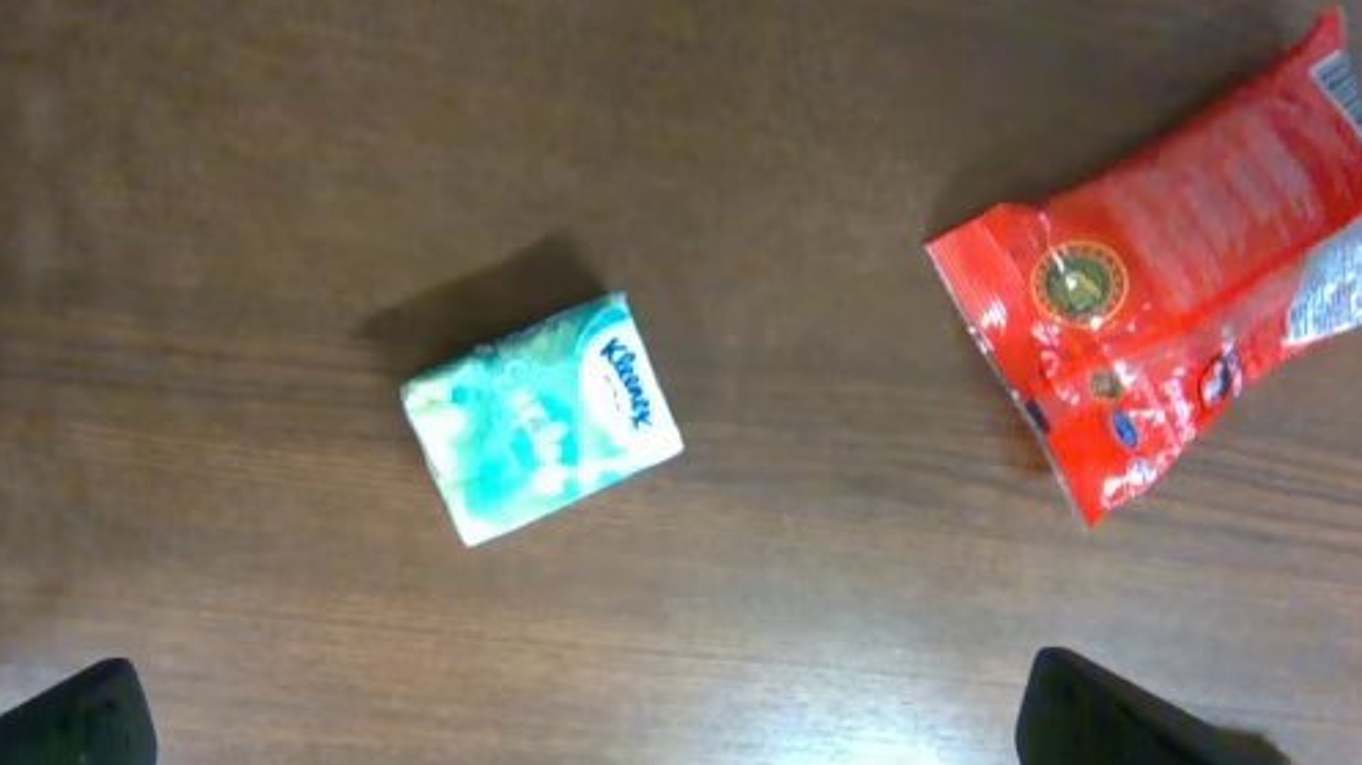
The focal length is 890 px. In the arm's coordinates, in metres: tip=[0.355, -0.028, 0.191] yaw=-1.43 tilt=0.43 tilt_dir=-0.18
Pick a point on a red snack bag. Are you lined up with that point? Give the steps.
Red snack bag: at (1141, 292)
Going straight down, the gripper lands at: (505, 473)
Offset right in the image ≈ 0.207 m
Offset up in the image ≈ 0.058 m
Image right, in the arm's axes = (cos(yaw), sin(yaw)) = (cos(-1.43), sin(-1.43)) = (0.140, -0.990)
Image up, in the arm's axes = (-sin(yaw), cos(yaw)) = (0.990, 0.140)
Move = offset right × image right + offset up × image up = 0.207 × (0.140, -0.990) + 0.058 × (0.990, 0.140) = (0.086, -0.197) m
New position = tip + move = (0.355, -0.028) + (0.086, -0.197) = (0.441, -0.225) m
Length of the move = √(0.086² + (-0.197)²) = 0.215 m
Lined up (within 0.02 m)? 0.215 ≥ 0.02, so no
